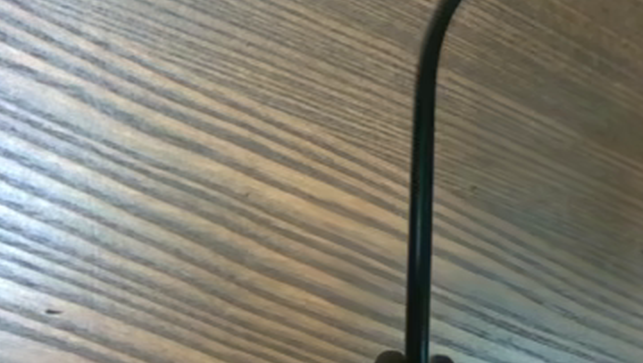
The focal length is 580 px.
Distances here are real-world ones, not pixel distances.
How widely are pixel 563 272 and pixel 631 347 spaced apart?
51 millimetres

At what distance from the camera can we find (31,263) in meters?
0.20

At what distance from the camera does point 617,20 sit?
0.18m

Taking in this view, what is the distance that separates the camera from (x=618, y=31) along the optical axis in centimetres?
17.8

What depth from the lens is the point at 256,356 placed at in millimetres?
215

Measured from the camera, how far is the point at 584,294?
0.21 m

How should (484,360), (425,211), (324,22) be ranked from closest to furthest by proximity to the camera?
(324,22) < (425,211) < (484,360)

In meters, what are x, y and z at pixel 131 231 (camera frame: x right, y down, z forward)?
(-0.059, 0.016, 0.197)

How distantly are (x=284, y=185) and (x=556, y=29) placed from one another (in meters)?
0.10

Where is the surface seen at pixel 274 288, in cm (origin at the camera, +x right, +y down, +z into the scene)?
(-1.5, 3.7, 20.6)

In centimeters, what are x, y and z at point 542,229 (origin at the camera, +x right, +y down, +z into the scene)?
(8.0, 1.8, 20.1)

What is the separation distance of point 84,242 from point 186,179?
3.8 centimetres

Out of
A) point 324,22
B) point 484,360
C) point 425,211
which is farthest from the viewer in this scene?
point 484,360

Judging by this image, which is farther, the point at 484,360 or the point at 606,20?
the point at 484,360

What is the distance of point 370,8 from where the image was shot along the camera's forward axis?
0.574ft

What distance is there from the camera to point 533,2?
0.17 metres

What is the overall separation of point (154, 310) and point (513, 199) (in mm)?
128

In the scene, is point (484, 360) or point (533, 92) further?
point (484, 360)

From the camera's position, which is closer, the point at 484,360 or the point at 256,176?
the point at 256,176

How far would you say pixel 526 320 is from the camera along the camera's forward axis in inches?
8.42

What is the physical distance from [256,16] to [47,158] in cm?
7.6

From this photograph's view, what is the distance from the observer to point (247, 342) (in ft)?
0.70
